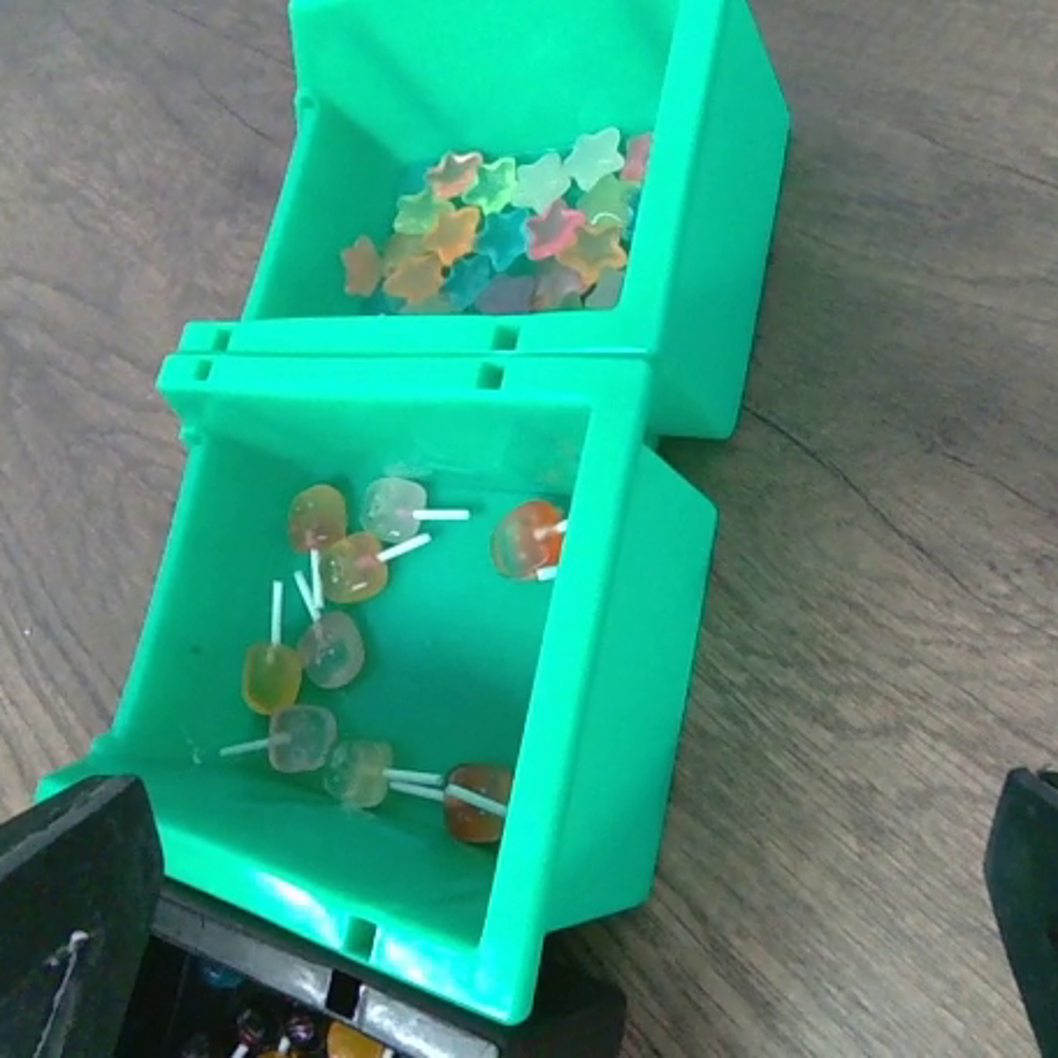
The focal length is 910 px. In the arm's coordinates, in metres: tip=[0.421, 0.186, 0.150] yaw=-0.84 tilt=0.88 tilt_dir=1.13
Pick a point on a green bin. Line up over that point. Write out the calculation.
Green bin: at (558, 680)
Spot straight below the gripper: (820, 831)
Offset right in the picture ≈ -0.029 m
Offset up in the picture ≈ 0.026 m
Picture right, in the arm's axes = (cos(yaw), sin(yaw)) = (cos(-0.84), sin(-0.84)) = (0.667, -0.745)
Picture up, in the arm's axes = (-sin(yaw), cos(yaw)) = (0.745, 0.667)
Move = offset right · picture right + offset up · picture up = -0.029 · (0.667, -0.745) + 0.026 · (0.745, 0.667) = (0.000, 0.039) m
Target = tip + move = (0.421, 0.186) + (0.000, 0.039) = (0.421, 0.225) m
Distance to move = √(0.000² + 0.039²) = 0.039 m
Lined up to begin with (within 0.02 m)? 0.039 ≥ 0.02, so no
